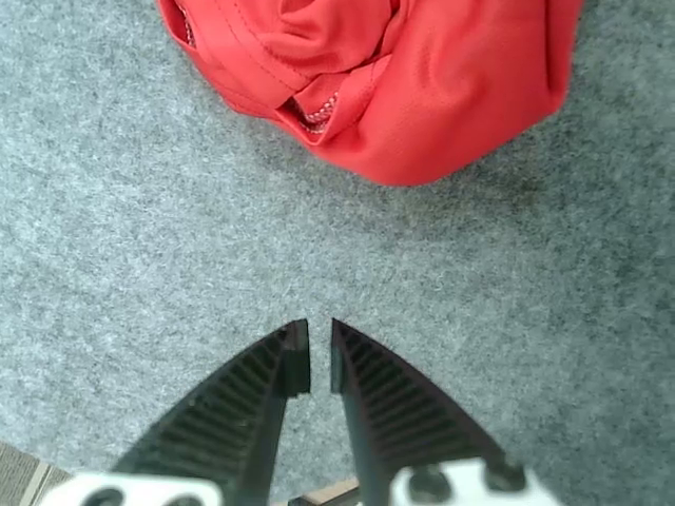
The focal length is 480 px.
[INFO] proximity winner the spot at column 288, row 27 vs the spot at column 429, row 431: The spot at column 429, row 431
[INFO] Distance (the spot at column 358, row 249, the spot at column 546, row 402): 11.8 centimetres
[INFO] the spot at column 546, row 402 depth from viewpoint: 23.0 centimetres
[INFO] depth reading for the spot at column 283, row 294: 22.2 centimetres
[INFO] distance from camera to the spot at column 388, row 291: 21.9 centimetres
